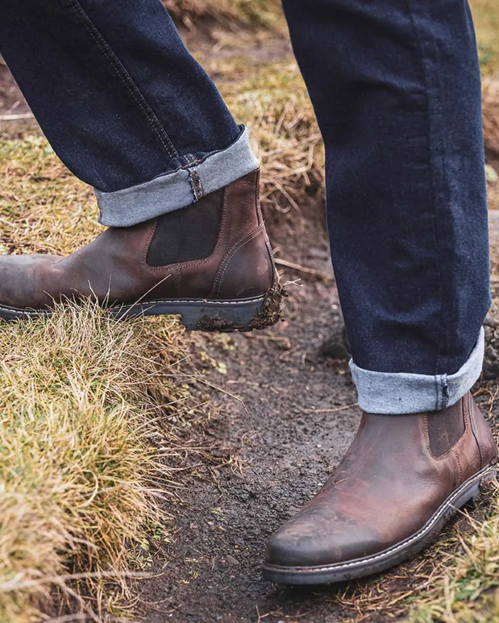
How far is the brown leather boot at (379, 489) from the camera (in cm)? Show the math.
Endpoints: (468, 393), (327, 583)
Real span ≈ 23.4 cm
Span in pixels = sqrt((468 - 327)^2 + (583 - 393)^2) = 237 px
Focal length ≈ 1780 px
Distance from the camera = focal length * real span / span in pixels = 1780 * 23.4 / 237 = 175.7 cm
